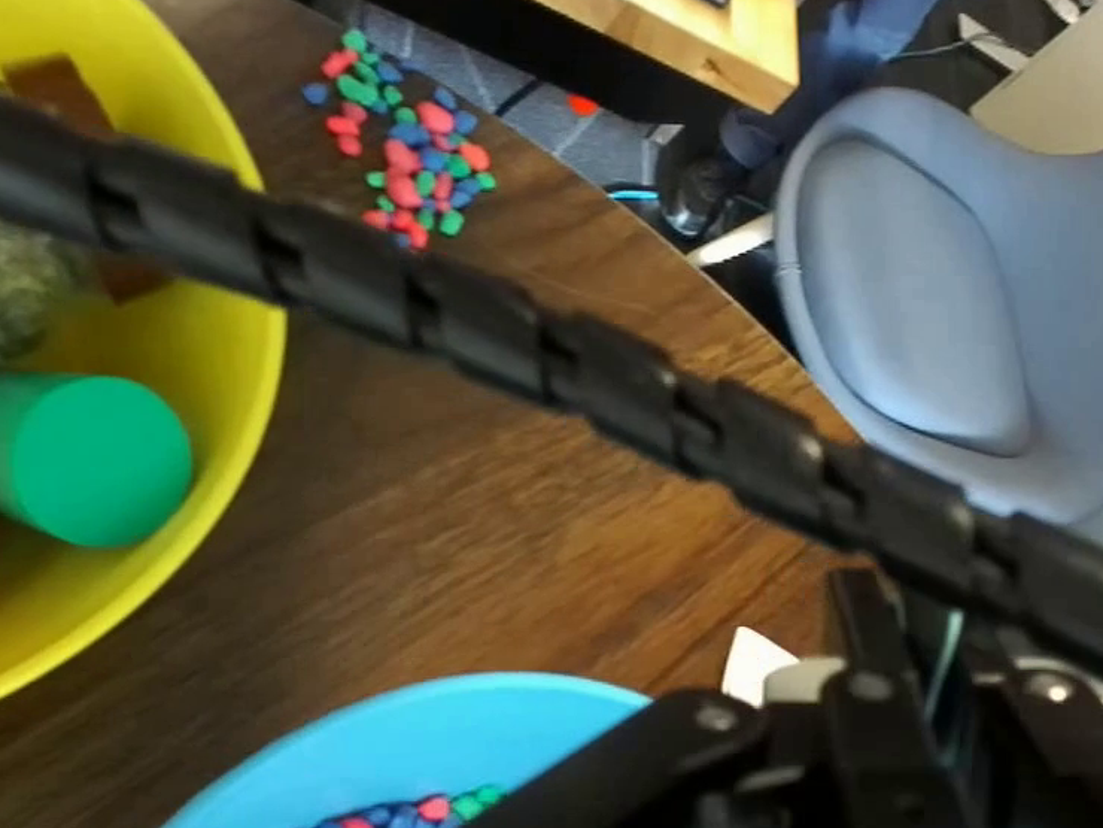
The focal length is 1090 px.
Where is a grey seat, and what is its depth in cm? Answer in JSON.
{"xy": [1079, 322], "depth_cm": 156.4}
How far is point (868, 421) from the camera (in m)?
1.359
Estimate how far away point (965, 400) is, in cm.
147.8
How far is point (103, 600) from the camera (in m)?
0.177
